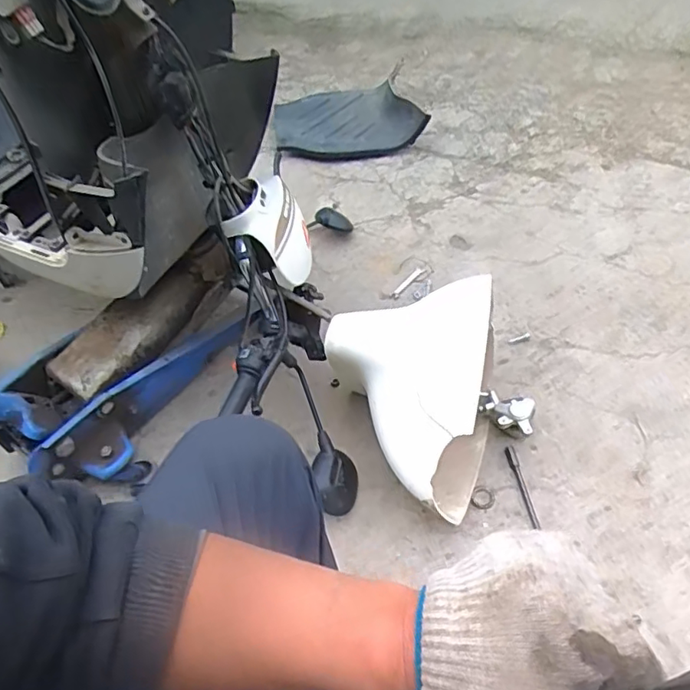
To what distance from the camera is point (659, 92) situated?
5.932ft

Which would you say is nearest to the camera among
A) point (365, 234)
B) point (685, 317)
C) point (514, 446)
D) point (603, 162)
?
point (514, 446)

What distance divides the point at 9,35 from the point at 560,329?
1105 mm

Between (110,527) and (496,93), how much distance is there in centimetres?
193.7

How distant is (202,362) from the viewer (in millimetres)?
1193

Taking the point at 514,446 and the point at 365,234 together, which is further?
the point at 365,234

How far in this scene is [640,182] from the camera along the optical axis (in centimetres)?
150.8

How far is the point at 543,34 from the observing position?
2.045 metres

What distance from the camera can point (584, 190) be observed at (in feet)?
4.963

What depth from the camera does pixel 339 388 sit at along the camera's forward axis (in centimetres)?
114.3

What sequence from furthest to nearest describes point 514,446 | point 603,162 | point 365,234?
point 603,162, point 365,234, point 514,446

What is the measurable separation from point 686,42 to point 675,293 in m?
1.283

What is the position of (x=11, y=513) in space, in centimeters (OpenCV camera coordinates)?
(-17.3, 8.7, 29.7)

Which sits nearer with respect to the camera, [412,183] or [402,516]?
[402,516]

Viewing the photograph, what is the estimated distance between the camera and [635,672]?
10.61 inches

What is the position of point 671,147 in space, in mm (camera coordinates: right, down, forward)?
(916, -554, 1607)

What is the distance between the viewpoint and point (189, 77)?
3.244ft

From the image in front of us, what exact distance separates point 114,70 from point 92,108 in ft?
0.287

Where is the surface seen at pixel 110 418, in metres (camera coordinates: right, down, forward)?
(-0.443, 0.139, 1.084)

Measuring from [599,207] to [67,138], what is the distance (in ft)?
3.982

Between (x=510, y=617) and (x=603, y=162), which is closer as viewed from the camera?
(x=510, y=617)

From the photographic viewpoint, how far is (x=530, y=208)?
1.460m

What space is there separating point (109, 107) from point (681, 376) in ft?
3.733
